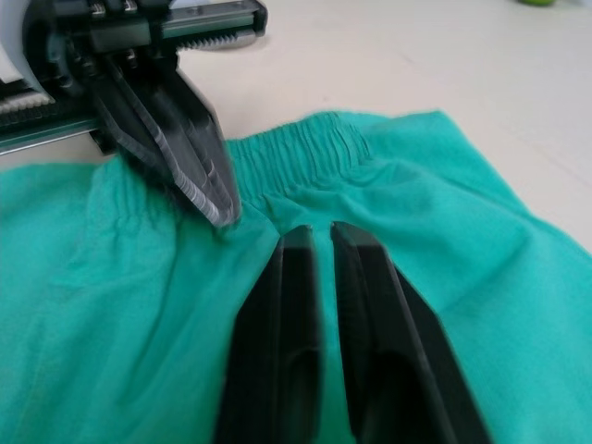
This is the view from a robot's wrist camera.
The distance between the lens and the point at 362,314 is 2.5 in.
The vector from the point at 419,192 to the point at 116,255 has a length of 4.2 in.
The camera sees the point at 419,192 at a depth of 5.3 in.
